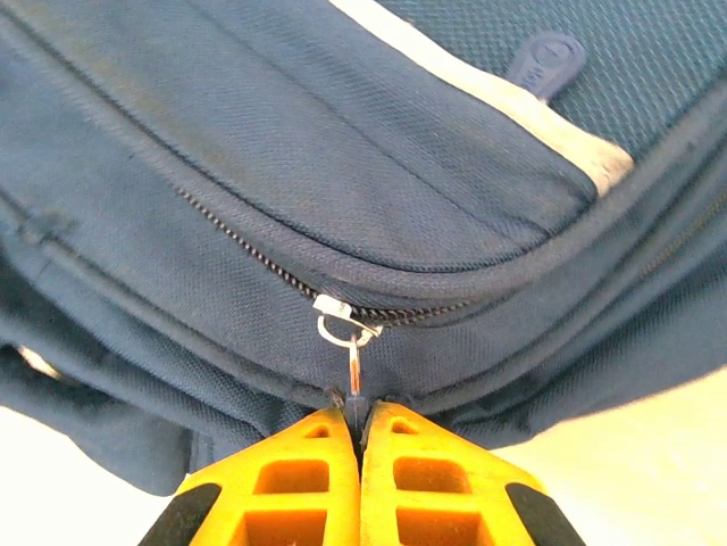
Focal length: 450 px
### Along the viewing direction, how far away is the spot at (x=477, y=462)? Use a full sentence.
The camera is separated from the spot at (x=477, y=462) by 6.9 cm.

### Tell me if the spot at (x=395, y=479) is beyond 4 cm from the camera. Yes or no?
yes

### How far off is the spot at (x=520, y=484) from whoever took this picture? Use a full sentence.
The camera sees the spot at (x=520, y=484) at a depth of 6.3 cm.

